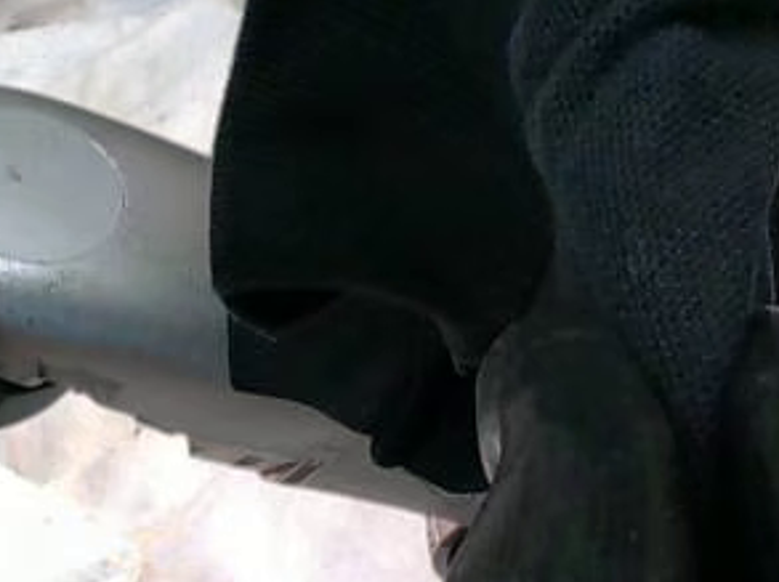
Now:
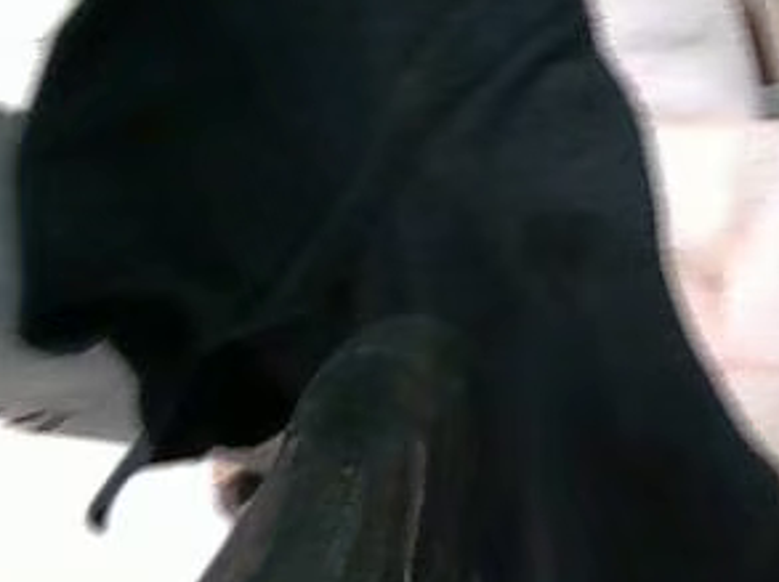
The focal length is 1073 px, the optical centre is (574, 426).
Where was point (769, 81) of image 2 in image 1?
out of view
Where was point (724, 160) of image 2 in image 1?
out of view
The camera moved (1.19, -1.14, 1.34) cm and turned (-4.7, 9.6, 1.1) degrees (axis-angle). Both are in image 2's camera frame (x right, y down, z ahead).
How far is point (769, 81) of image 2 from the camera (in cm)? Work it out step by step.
In image 1: out of view, so can't triangulate
Depth by eye ≈ 100.8 cm
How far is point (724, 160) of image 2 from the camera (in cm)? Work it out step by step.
In image 1: out of view, so can't triangulate
Depth by eye ≈ 100.9 cm
